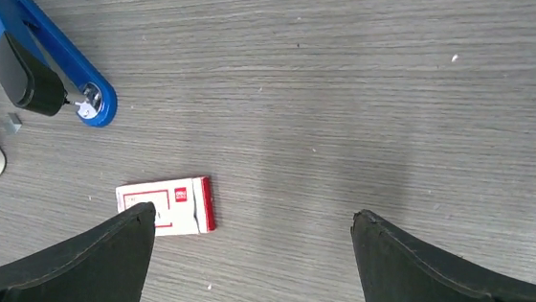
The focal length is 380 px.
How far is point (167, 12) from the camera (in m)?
0.269
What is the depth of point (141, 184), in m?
0.272
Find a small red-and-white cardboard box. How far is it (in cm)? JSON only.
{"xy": [182, 200], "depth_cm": 25.8}
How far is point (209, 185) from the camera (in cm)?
26.2
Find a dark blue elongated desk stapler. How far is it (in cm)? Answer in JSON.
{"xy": [11, 18], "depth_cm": 27.5}
